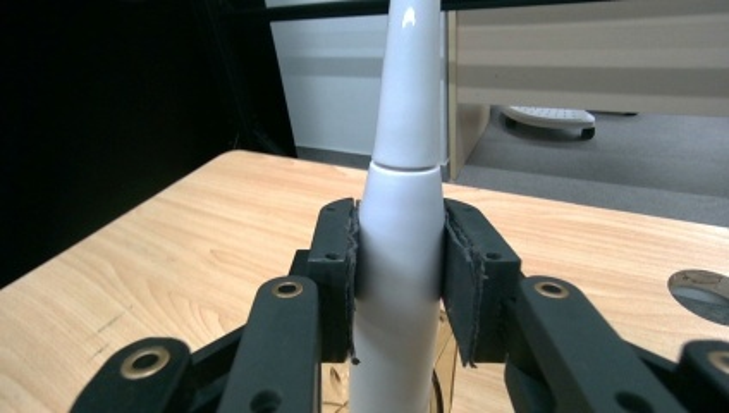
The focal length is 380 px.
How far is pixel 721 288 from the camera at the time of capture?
254 mm

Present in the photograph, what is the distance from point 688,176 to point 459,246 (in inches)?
63.92

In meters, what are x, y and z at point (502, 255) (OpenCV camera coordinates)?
(0.028, 0.010, 0.075)

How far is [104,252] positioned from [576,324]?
44.5cm

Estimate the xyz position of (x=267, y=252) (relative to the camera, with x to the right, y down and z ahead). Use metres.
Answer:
(-0.090, 0.043, 0.348)

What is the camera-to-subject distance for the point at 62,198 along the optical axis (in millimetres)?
1057

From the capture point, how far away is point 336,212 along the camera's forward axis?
0.100m

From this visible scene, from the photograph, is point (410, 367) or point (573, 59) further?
point (573, 59)

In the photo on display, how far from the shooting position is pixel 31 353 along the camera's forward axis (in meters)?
0.285

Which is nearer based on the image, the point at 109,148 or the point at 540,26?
the point at 540,26

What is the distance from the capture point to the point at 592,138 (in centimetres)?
156.5

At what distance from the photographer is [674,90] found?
0.999 metres

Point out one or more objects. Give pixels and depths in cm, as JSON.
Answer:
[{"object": "white handle", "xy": [396, 284], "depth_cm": 9.2}]

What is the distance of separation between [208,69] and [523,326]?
155.1cm

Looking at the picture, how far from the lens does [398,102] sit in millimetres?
85

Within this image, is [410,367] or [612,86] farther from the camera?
[612,86]

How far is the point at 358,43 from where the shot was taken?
1.335 m

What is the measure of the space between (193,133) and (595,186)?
1.463 metres
